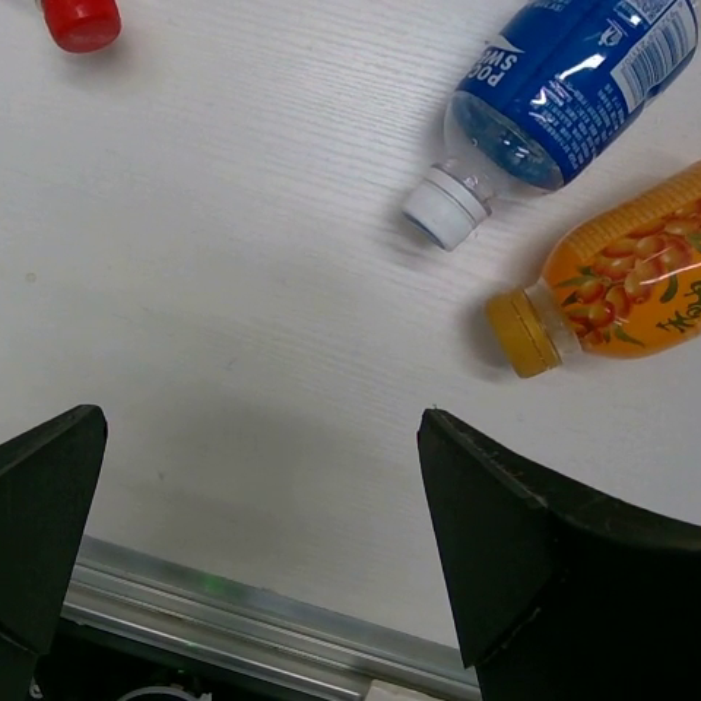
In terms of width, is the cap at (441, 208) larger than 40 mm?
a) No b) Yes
a) No

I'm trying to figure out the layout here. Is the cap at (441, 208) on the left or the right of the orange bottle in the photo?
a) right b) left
b) left

